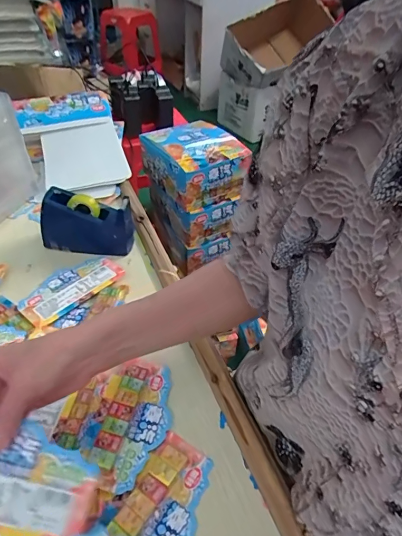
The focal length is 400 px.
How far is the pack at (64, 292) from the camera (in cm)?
57.0
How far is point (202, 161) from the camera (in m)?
0.787
